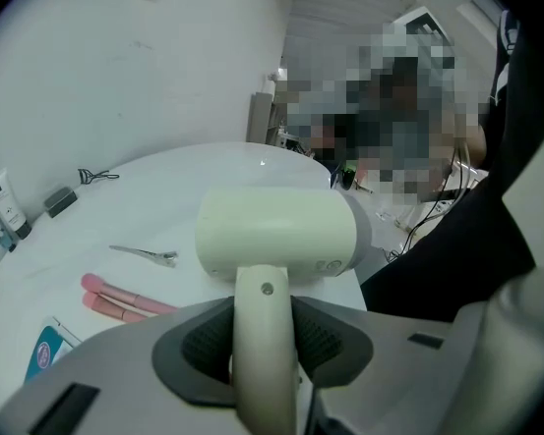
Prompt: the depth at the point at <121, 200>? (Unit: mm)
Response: About 175 mm

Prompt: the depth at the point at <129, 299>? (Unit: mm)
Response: About 81 mm

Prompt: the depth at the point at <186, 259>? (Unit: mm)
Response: About 133 mm

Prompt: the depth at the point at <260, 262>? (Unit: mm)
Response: About 90 mm

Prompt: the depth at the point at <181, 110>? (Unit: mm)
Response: About 411 mm

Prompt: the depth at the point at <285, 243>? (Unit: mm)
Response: About 86 mm

